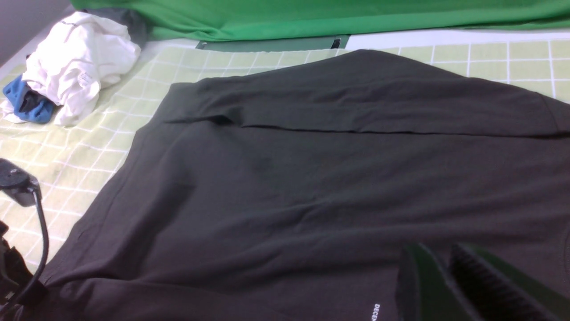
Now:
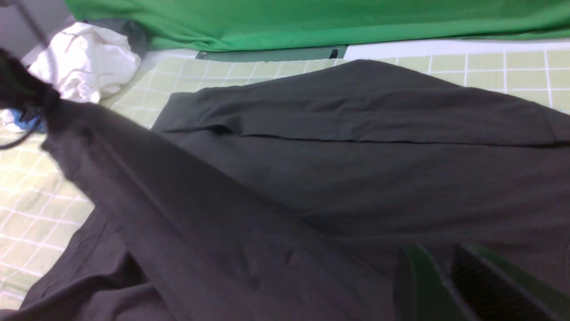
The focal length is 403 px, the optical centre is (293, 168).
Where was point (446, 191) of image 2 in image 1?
[448, 182]
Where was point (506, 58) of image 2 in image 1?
[510, 48]
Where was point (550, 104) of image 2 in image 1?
[553, 94]
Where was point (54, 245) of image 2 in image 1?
[55, 236]
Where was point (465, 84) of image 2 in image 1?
[467, 74]
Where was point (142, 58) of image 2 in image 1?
[142, 48]
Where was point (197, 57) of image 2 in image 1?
[198, 47]
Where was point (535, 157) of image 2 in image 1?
[538, 148]
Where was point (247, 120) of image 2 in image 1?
[248, 111]
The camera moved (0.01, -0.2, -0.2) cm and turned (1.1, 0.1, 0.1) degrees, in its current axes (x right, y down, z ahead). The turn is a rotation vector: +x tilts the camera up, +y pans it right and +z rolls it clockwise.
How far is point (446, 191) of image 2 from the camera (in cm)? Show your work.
In image 1: (448, 182)
Lens distortion: small
Corrected for the turn = (448, 182) rotated by (-1.1, -0.1, -0.1) degrees = (447, 189)
Shift in y = 189 − 191 = -2 px, too small to triangulate
Depth ≈ 43.3 cm
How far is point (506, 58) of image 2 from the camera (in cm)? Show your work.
In image 1: (510, 48)
Lens distortion: small
Corrected for the turn = (510, 48) rotated by (-1.1, -0.1, -0.1) degrees = (508, 56)
Shift in x = 508 − 506 = 2 px, too small to triangulate
Depth ≈ 56.5 cm
